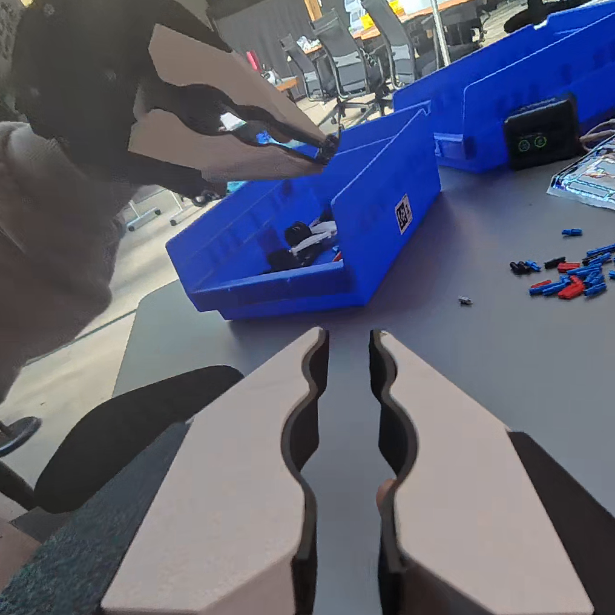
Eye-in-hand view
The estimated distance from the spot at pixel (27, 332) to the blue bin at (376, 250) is 30.5 cm.
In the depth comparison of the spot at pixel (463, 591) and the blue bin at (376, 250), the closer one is the spot at pixel (463, 591).
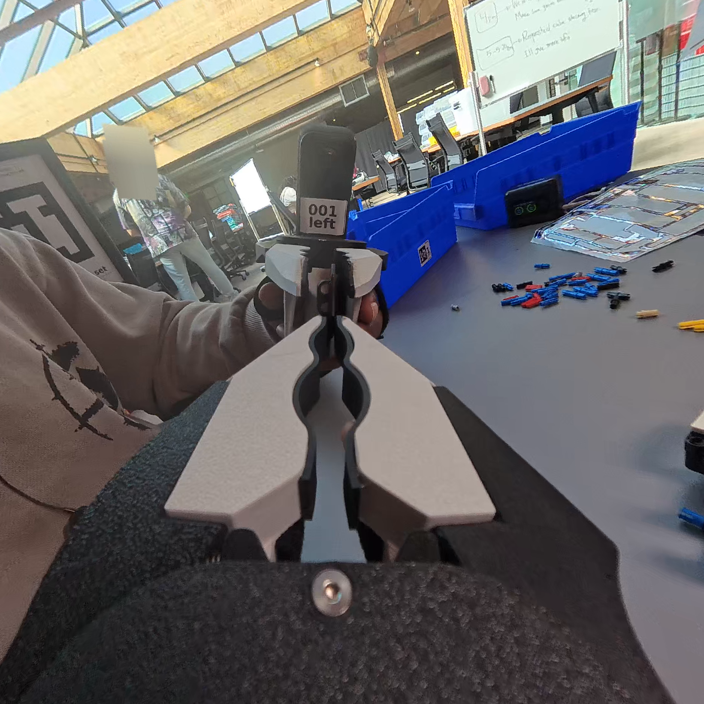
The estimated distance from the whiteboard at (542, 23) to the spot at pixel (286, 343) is 338.0 cm.
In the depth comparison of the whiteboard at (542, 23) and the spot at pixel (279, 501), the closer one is the spot at pixel (279, 501).
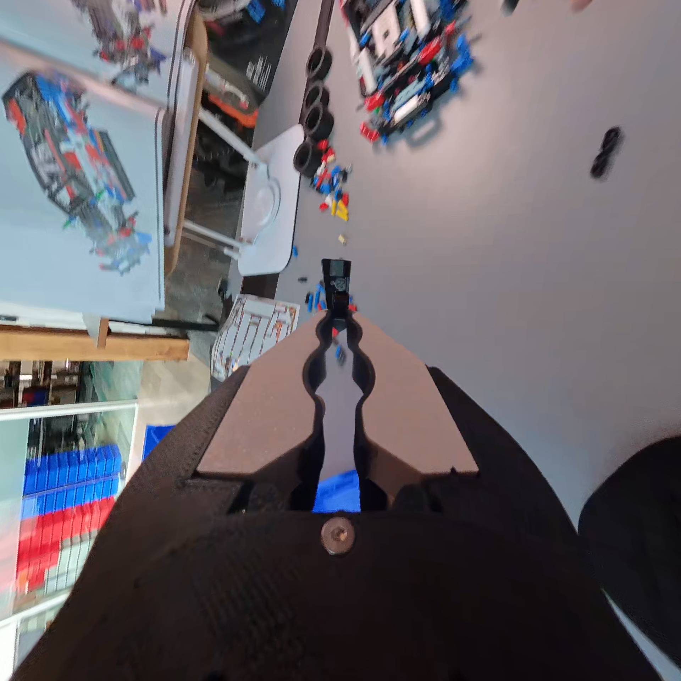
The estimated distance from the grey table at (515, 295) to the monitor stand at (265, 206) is 41.2 cm.
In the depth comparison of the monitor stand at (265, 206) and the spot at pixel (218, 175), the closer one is the monitor stand at (265, 206).
